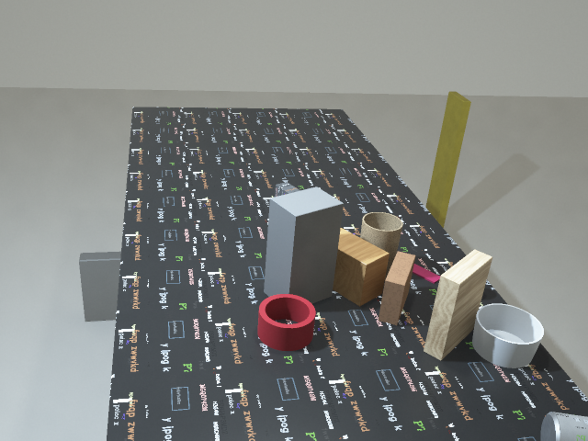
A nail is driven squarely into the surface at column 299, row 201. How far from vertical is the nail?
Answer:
About 0 deg.
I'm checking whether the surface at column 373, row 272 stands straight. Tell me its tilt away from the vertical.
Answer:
About 0 deg.
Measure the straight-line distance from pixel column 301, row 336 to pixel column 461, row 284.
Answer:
About 27.3 centimetres.
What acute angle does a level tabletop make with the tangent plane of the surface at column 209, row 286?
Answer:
About 0 deg.
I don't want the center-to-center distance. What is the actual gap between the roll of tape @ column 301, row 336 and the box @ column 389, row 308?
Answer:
About 12.8 centimetres.
